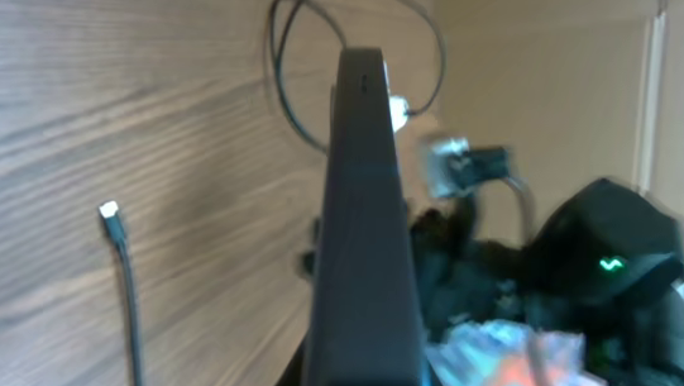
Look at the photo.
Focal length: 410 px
how much further is the spot at pixel x=565, y=198 than the spot at pixel x=641, y=65 from the cam
Tell me briefly.
=> 13.0 cm more distance.
Of the two, the spot at pixel x=207, y=41 and the spot at pixel x=128, y=182, which is closest to the camera? Answer in a sentence.
=> The spot at pixel x=128, y=182 is closer.
how far is the spot at pixel x=641, y=65 from the spot at pixel x=138, y=96 in real life
Tell me briefly.
=> Roughly 90.9 cm.
Give me the depth of the spot at pixel x=115, y=336. Answer in a sentence.
=> The spot at pixel x=115, y=336 sits about 32.9 cm away.
